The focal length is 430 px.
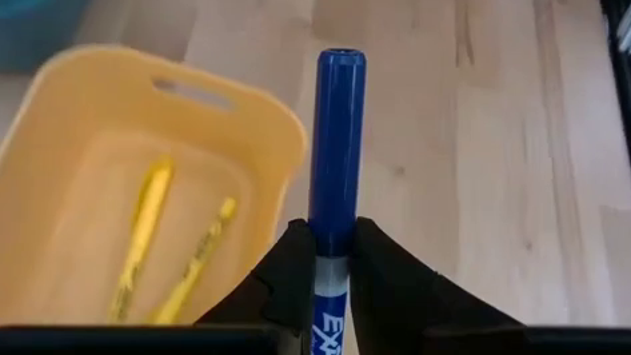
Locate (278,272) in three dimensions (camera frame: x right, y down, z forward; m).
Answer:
(-0.007, 0.016, 0.075)

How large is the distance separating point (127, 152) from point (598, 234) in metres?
0.377

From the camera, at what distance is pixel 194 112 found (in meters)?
0.272

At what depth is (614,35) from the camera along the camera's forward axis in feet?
1.564

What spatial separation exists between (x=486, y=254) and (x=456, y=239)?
2.6 cm

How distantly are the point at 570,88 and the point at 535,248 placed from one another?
0.585 feet

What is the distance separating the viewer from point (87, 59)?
22.2cm

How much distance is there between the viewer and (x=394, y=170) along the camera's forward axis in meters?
0.340

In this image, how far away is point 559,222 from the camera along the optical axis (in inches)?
14.36

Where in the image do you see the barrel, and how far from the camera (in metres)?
(328, 282), 0.103 metres

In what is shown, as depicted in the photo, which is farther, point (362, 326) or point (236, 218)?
point (236, 218)

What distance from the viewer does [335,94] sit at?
9.2 centimetres

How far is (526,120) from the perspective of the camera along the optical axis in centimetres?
39.6

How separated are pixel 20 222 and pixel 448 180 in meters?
0.293

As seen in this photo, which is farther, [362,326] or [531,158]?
[531,158]

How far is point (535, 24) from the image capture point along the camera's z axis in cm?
45.1

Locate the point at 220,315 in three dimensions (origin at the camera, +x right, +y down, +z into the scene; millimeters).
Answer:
(-13, 19, 60)

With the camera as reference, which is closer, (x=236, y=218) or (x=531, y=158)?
(x=236, y=218)

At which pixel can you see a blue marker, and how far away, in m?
(338, 150), 0.096 m
